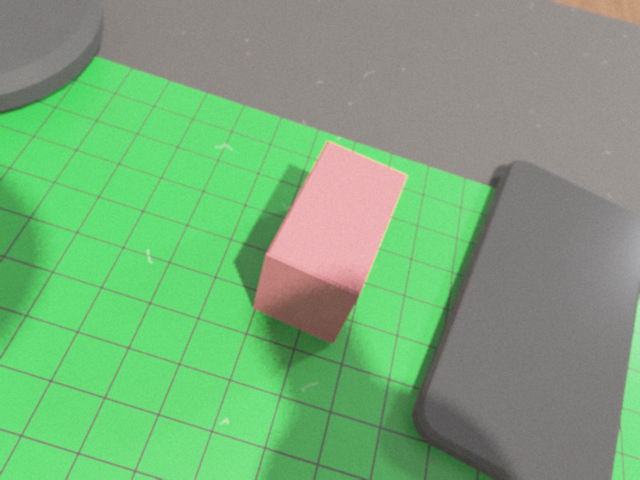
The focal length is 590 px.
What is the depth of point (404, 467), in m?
0.190
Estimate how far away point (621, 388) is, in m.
0.213
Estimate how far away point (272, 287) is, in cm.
19.2
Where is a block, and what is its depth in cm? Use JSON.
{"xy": [328, 242], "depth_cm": 18.5}
